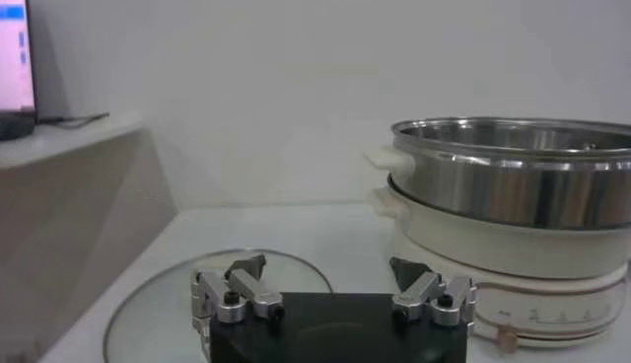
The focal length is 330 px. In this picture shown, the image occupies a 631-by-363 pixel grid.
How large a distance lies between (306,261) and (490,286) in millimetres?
286

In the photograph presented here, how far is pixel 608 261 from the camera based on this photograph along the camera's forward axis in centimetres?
31.5

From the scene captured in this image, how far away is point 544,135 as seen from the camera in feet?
1.622

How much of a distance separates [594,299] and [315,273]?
338 millimetres

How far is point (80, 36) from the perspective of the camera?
2.171ft

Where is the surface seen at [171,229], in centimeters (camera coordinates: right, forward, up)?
(-30.5, 67.5, -9.7)

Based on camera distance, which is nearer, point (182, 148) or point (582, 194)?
point (582, 194)

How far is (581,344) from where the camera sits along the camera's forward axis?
35.8cm

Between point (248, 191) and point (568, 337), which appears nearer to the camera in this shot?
point (568, 337)

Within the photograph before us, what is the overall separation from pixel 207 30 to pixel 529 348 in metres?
0.737

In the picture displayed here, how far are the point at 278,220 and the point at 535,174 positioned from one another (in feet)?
1.632

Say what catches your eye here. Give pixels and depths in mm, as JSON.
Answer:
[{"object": "cover", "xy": [148, 295], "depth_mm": 476}, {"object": "steamer", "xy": [514, 186], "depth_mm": 301}]

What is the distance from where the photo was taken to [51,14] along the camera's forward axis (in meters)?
0.651

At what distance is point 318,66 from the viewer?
681mm

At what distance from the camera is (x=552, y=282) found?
0.315 m

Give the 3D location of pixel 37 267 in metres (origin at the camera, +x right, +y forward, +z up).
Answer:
(-0.706, 0.812, -0.215)

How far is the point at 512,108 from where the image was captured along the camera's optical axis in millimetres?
702

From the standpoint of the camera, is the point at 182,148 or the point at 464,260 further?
the point at 182,148
